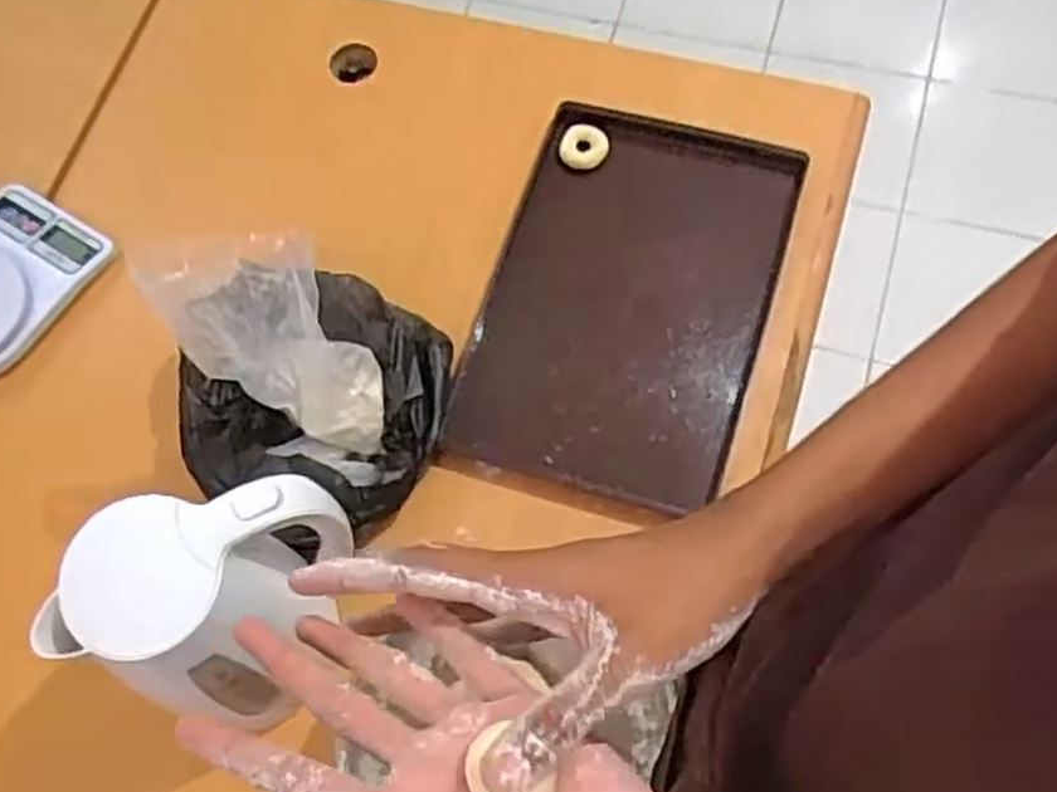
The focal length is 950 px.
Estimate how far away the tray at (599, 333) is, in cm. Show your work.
Edge pixels: (674, 126), (570, 491)
True span ≈ 34.4 cm
Span in the image = sqrt((674 - 570)^2 + (491 - 126)^2) = 380 px
Depth = focal length * true span / span in the image = 950 * 34.4 / 380 = 86.0 cm
